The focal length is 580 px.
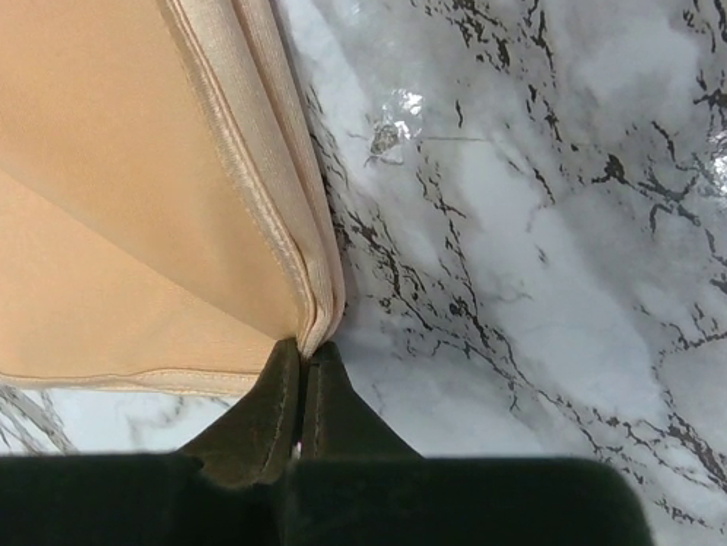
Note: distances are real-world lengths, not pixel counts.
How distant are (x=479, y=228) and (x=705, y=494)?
8.4 cm

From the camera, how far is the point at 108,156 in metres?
0.135

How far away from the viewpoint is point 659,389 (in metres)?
0.125

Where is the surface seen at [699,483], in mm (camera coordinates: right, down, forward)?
(78, 49, 135)

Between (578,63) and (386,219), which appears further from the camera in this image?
(386,219)

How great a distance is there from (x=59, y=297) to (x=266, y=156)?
0.310 feet

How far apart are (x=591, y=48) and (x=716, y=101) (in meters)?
0.021

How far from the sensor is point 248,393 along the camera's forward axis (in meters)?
0.104

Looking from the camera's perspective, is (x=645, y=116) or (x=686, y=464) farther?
(x=686, y=464)

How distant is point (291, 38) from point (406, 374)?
0.274 feet

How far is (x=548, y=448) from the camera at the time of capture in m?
0.144

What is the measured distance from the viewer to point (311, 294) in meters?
0.134

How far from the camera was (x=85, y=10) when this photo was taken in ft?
0.384

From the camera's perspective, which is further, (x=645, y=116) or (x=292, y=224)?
(x=292, y=224)

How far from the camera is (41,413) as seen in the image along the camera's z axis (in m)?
0.219

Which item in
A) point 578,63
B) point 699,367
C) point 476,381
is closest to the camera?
point 578,63

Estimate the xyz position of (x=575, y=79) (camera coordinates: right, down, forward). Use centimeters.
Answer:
(3.6, -3.3, 9.9)

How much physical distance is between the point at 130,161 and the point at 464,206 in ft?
0.257

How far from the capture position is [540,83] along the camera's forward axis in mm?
101

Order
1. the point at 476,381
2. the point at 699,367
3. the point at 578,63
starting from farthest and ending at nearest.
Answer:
the point at 476,381, the point at 699,367, the point at 578,63

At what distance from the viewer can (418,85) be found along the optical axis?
10.8 centimetres

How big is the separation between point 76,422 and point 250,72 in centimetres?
16.6

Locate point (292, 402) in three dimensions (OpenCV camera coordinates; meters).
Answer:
(-0.013, 0.023, 0.100)
